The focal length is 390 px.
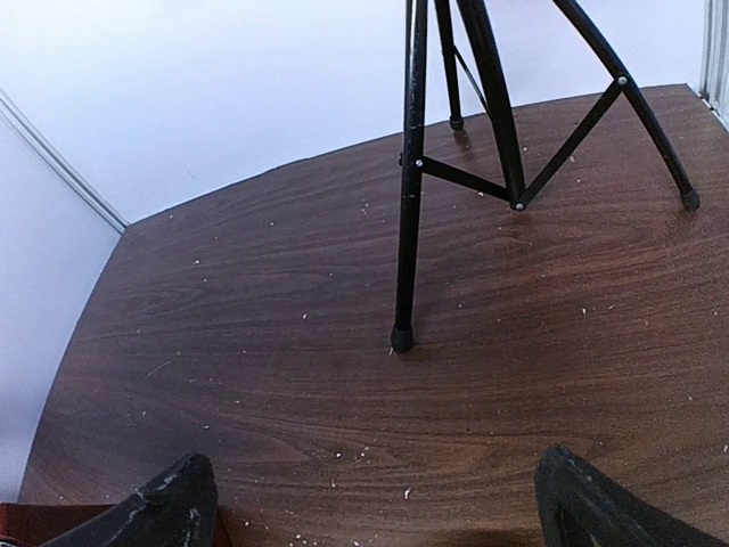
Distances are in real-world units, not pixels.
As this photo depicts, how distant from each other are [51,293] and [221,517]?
2.151 feet

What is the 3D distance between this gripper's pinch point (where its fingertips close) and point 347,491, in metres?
0.213

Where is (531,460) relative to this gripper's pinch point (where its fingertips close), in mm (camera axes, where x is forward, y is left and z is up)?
(139, -111, -77)

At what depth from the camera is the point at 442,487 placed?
0.803 ft

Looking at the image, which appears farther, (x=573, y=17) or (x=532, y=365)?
(x=532, y=365)

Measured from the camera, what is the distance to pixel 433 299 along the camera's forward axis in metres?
0.344

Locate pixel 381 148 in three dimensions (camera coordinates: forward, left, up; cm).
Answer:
(52.1, -1.6, 17.0)

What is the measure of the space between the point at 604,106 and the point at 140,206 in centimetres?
86.4

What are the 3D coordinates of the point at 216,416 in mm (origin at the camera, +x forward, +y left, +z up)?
(361, 158, -151)

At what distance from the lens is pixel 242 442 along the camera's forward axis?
1.086ft

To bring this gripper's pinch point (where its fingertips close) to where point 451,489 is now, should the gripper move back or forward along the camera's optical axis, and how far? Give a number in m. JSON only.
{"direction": "forward", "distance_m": 0.149}

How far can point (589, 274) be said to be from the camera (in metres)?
0.293

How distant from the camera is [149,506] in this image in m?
0.062

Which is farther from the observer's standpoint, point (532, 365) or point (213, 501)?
point (532, 365)

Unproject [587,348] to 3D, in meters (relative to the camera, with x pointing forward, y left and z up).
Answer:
(0.259, -0.166, -0.059)

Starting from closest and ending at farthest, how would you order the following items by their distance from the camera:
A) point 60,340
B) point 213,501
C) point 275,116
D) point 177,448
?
1. point 213,501
2. point 177,448
3. point 275,116
4. point 60,340

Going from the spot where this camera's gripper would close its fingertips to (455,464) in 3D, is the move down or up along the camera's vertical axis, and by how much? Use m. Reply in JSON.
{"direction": "down", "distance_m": 0.085}

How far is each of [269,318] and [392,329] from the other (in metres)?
0.148

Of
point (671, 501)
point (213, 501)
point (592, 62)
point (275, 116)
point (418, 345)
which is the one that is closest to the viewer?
point (213, 501)

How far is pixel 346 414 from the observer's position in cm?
31.0

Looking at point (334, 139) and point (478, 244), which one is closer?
point (478, 244)

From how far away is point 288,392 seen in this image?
0.346m

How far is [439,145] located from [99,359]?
616 millimetres

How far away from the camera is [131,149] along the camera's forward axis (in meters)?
0.627

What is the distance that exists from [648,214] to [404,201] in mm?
243

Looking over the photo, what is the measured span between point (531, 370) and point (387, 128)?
1.307 ft

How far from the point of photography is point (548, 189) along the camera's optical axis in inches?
14.27
